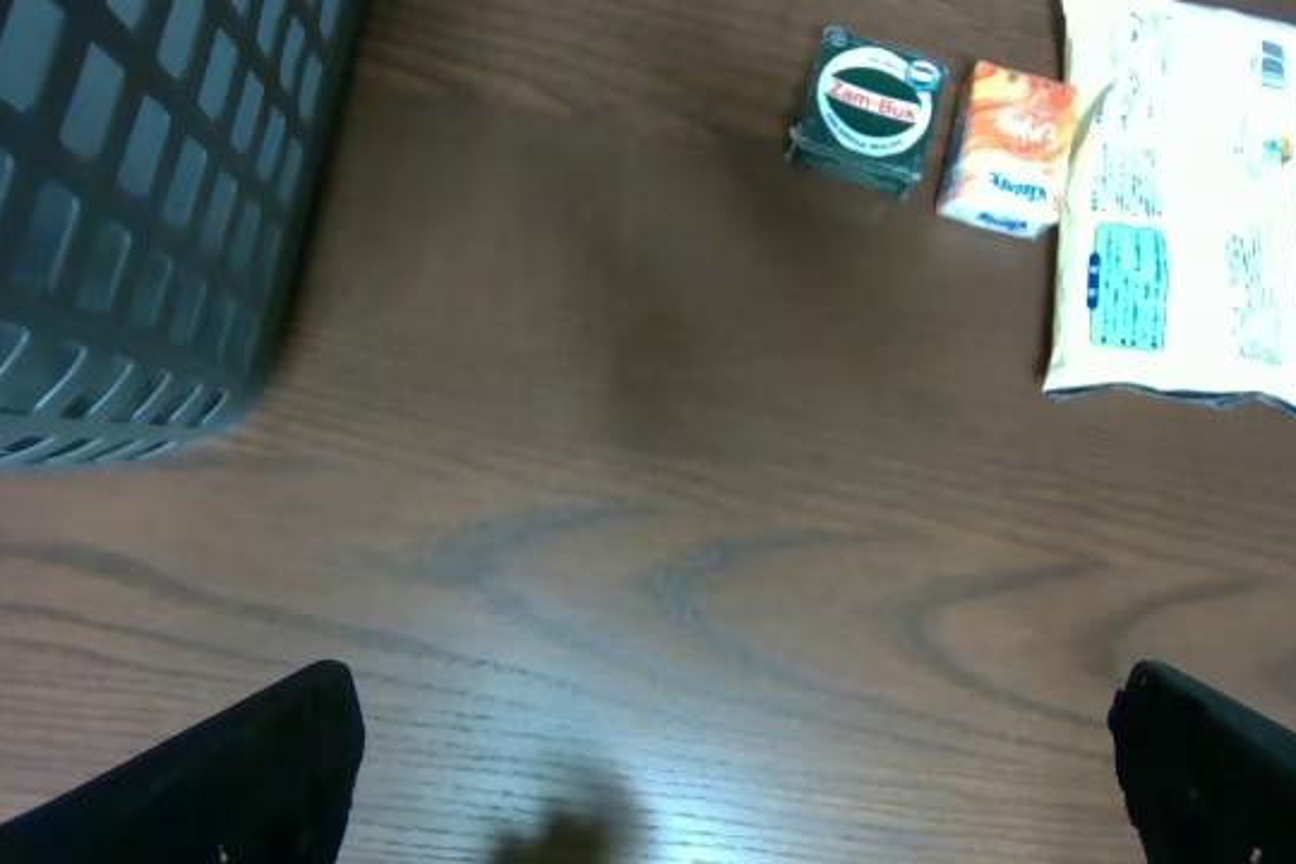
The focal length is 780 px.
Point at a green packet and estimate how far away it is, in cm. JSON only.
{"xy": [860, 135], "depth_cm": 36.0}
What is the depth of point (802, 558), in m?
0.36
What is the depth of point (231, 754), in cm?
7.5
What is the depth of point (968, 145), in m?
0.36
